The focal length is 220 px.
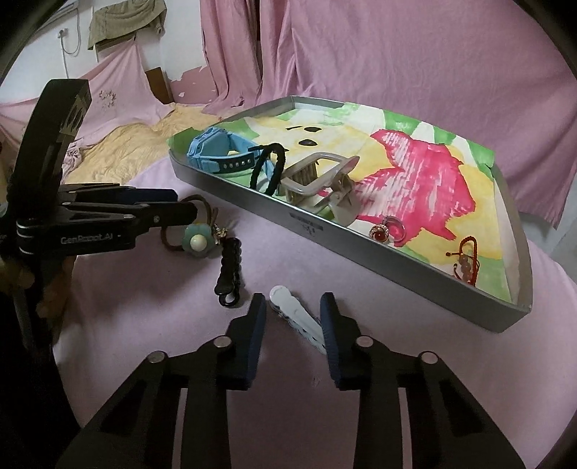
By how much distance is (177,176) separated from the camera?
22.2 centimetres

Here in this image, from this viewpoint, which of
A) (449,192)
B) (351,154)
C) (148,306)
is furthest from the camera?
(351,154)

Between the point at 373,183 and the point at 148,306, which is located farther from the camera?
the point at 373,183

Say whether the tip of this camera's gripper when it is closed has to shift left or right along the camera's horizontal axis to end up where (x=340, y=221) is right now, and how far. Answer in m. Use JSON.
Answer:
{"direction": "right", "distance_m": 0.036}

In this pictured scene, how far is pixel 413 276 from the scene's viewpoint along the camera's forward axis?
0.371 feet

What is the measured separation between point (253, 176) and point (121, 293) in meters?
0.152

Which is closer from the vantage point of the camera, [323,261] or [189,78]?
[323,261]

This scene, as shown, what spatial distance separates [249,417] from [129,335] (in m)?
0.096

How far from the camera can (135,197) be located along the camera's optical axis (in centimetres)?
15.8

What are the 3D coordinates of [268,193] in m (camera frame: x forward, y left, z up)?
(0.151, 0.015, 0.035)

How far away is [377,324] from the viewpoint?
0.116 meters

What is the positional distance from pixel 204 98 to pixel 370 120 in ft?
6.285

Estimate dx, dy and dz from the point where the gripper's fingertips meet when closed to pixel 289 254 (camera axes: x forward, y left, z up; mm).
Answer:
(21, 1, 29)

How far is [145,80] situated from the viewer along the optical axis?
1410 mm

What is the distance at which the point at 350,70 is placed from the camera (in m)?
0.658

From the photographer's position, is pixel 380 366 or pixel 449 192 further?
pixel 449 192

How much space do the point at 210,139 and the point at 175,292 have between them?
0.487ft

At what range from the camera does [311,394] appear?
0.311ft

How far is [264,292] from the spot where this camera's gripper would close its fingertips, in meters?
0.019

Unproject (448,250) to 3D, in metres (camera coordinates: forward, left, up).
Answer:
(0.142, -0.124, -0.005)

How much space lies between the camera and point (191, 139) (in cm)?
21.9

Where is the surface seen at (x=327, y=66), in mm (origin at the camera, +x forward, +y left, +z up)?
(677, -152, 719)

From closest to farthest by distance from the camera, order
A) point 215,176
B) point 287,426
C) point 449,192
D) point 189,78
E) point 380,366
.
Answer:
point 380,366 → point 287,426 → point 215,176 → point 449,192 → point 189,78

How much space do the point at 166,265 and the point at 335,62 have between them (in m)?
0.943

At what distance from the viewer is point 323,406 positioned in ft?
0.296

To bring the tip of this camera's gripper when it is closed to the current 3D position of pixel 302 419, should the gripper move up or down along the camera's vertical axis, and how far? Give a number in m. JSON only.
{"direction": "down", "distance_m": 0.053}

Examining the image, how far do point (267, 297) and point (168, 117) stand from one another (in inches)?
83.08
